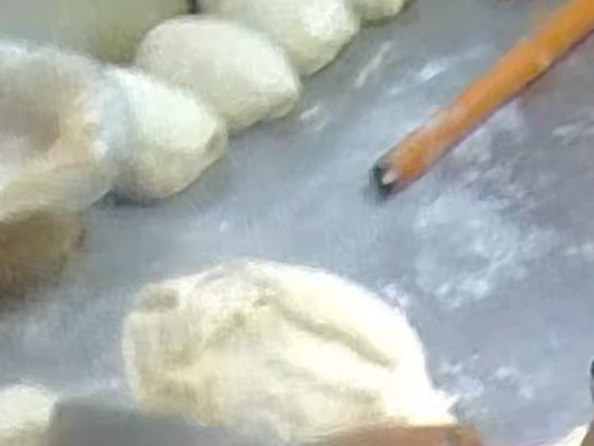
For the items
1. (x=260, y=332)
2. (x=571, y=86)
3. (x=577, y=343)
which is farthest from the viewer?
(x=571, y=86)

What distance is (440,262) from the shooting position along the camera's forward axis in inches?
29.12

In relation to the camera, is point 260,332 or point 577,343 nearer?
point 260,332

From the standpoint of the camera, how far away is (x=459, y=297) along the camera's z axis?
0.714 meters

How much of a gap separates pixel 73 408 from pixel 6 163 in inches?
11.12

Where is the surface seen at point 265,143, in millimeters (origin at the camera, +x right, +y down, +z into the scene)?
(-26, -65, 864)

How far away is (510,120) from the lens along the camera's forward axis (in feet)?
2.845

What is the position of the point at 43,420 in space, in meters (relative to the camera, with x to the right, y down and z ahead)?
(-0.129, 0.101, 0.524)

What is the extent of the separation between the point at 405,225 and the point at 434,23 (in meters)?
0.296

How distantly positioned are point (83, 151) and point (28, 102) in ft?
0.249

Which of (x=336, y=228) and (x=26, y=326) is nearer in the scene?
(x=26, y=326)

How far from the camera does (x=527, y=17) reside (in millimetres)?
1030

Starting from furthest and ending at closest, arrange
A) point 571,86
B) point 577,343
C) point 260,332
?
point 571,86
point 577,343
point 260,332

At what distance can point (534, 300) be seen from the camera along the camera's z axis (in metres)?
0.705

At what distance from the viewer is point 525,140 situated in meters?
0.850

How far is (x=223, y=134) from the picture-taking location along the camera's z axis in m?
0.828

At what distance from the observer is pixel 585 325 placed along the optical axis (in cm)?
67.8

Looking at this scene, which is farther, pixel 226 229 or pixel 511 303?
pixel 226 229

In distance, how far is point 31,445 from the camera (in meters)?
0.517

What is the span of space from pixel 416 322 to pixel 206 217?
18.8cm

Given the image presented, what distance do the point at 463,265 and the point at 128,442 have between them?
0.306m

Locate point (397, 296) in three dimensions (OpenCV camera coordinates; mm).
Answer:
(69, 50, 714)

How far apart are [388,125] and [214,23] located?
0.173m
